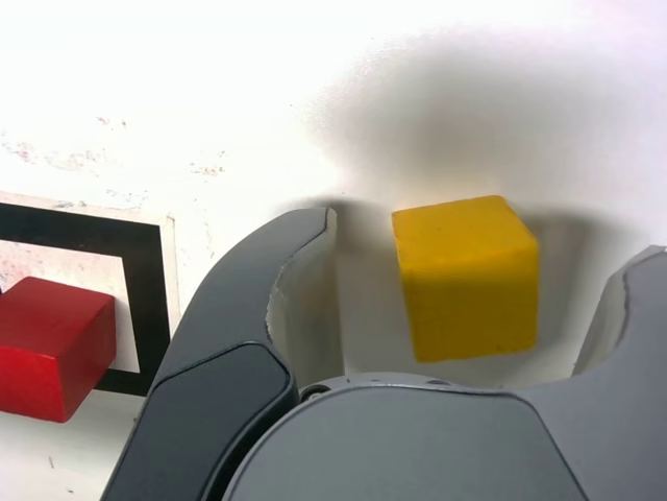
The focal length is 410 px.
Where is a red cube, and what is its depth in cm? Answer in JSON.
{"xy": [52, 344], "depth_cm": 15.7}
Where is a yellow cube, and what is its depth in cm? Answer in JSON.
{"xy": [466, 273], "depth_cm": 12.1}
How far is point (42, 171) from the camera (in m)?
0.16
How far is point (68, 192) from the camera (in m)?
0.16
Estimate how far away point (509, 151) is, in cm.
14.1
